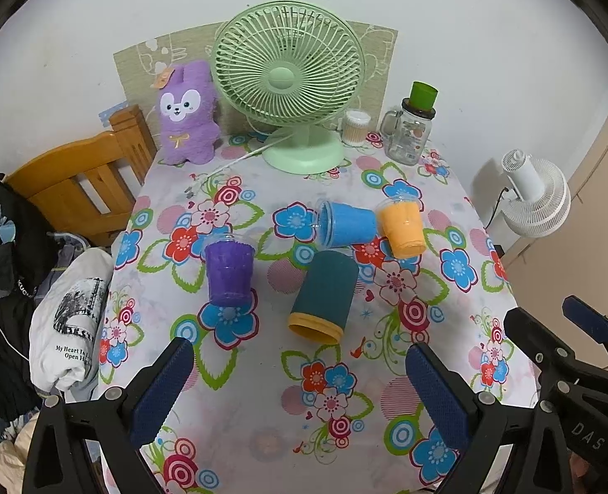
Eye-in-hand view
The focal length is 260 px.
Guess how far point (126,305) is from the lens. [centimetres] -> 32.0 centimetres
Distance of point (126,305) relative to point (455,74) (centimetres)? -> 85.4 centimetres
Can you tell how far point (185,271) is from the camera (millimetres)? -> 360 millimetres
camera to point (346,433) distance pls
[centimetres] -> 24.6 centimetres
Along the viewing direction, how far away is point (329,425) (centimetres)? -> 25.2 centimetres
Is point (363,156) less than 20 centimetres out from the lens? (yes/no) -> no
